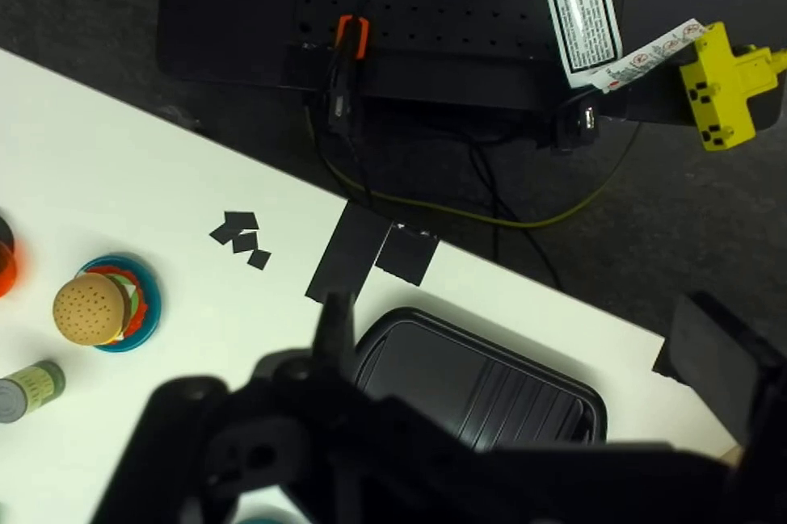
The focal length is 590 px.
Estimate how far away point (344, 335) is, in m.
0.132
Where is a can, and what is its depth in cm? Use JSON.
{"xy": [22, 391], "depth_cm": 56.3}
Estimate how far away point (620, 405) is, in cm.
58.9
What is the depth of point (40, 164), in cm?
61.2
